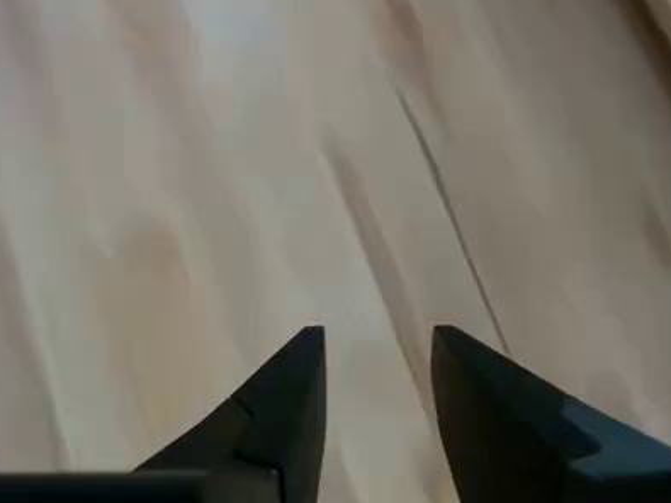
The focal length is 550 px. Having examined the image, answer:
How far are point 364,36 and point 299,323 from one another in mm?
155

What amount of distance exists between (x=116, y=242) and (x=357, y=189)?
0.438 feet

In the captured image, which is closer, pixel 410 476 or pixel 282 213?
pixel 410 476

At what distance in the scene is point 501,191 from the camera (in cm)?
26.5

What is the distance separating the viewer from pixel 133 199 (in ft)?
0.980

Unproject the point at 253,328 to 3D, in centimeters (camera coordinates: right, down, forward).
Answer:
(-4.1, 3.9, 27.4)

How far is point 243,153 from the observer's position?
0.292 meters

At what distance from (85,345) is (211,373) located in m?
0.072

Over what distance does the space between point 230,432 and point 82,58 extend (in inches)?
12.55

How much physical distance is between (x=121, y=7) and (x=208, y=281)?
17.3 centimetres

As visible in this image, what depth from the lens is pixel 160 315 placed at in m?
0.284

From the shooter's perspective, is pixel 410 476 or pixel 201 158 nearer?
pixel 410 476

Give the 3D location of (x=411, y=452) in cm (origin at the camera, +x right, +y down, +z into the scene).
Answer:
(3.6, 9.4, 25.1)

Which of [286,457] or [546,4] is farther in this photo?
[546,4]

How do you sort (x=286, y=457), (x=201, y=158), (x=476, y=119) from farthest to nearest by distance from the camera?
(x=201, y=158), (x=476, y=119), (x=286, y=457)

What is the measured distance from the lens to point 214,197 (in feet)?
0.953

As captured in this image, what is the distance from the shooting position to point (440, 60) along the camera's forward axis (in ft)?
0.926

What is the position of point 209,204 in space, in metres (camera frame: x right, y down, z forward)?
(-0.066, -0.025, 0.290)

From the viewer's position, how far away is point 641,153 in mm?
257

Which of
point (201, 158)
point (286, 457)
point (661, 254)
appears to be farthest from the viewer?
point (201, 158)

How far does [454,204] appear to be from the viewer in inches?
10.55

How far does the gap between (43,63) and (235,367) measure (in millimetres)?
215

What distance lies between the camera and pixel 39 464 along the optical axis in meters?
0.282
